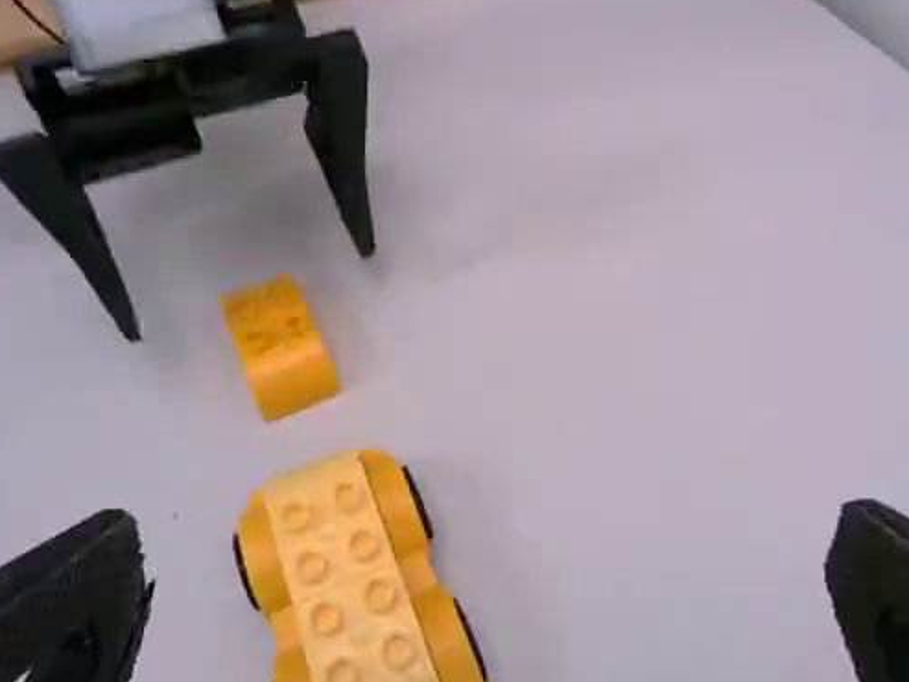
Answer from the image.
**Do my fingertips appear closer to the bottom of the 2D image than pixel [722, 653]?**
No

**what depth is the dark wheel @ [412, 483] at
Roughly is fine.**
Around 24 centimeters

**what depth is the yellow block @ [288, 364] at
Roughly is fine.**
Around 28 centimeters

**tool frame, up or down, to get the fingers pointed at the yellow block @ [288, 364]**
Down

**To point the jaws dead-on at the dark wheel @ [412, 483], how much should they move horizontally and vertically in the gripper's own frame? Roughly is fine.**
3 centimeters to the left, 10 centimeters down

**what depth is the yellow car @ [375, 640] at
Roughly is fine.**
Around 20 centimeters

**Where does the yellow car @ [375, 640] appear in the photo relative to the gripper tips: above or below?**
Below

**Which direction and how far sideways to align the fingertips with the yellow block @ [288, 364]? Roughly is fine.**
8 centimeters to the left

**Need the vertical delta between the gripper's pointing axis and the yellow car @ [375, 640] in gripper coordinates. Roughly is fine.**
10 centimeters down

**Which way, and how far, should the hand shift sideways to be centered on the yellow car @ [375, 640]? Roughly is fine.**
3 centimeters to the left

